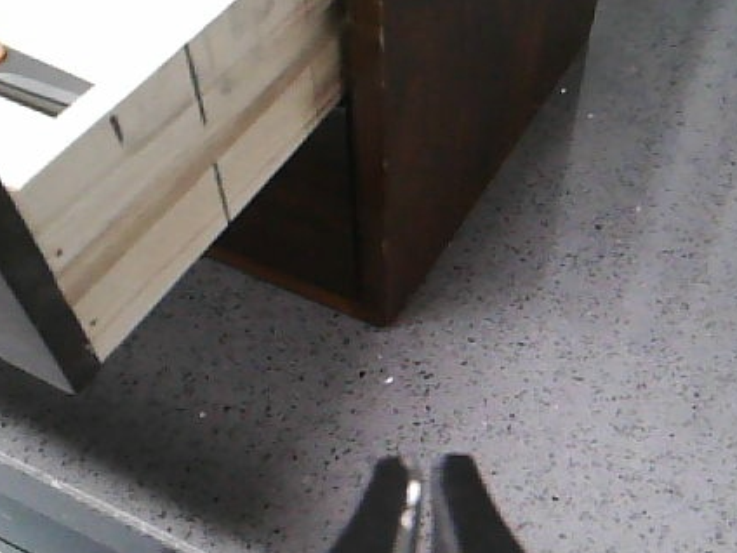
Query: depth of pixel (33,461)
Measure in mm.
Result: That's 325 mm.
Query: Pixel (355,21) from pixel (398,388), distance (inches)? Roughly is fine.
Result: The distance is about 6 in.
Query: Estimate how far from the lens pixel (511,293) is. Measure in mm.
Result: That's 370 mm.
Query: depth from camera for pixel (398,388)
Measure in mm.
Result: It's 340 mm away.
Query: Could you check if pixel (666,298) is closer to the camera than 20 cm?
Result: No
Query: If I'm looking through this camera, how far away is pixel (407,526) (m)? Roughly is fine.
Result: About 0.09 m from the camera.
